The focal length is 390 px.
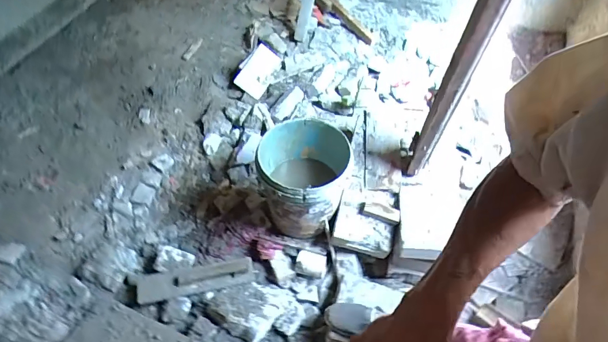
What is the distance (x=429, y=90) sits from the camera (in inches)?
80.55

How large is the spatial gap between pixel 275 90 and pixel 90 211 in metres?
1.059

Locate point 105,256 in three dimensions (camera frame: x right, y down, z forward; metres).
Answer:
(-0.741, 0.319, 1.460)

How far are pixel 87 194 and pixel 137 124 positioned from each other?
426 mm

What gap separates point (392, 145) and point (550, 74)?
1238 mm

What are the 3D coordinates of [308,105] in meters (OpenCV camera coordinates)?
(0.022, -0.326, 1.952)

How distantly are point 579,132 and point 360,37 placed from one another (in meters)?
2.559

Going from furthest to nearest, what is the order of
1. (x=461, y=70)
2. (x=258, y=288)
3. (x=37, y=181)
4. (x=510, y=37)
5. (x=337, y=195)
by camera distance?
(x=510, y=37) > (x=37, y=181) > (x=258, y=288) > (x=337, y=195) > (x=461, y=70)

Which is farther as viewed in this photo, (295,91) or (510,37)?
(510,37)

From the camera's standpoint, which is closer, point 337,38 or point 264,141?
point 264,141

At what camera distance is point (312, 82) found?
218.1 centimetres

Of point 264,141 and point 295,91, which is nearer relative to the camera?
point 264,141

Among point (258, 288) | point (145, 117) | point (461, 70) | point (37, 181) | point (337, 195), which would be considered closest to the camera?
point (461, 70)

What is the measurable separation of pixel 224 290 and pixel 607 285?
1285mm

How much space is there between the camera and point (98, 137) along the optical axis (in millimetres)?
1896

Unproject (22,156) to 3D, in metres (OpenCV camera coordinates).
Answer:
(-1.331, -0.069, 1.847)

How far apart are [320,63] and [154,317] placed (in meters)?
1.570

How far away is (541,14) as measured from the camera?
2.402 meters

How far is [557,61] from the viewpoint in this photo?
1.063 feet

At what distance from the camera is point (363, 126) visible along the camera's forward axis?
5.537ft

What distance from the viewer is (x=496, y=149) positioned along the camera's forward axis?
76.35 inches

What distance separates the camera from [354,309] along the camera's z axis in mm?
1265

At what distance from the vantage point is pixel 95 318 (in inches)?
53.06
